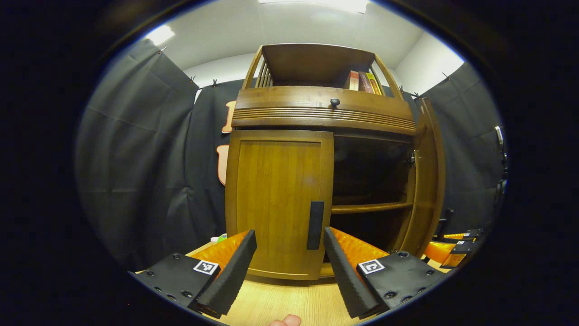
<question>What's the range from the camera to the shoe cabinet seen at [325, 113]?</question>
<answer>around 14.1in</answer>
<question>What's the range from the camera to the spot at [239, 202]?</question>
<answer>around 14.8in</answer>
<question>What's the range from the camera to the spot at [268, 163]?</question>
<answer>around 14.8in</answer>
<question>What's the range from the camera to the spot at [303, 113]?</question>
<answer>around 14.4in</answer>
